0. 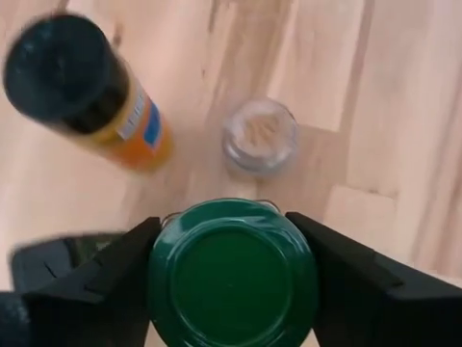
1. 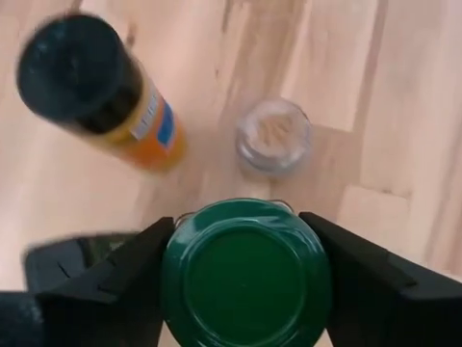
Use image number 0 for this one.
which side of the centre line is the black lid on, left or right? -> Left.
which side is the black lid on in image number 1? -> Left.
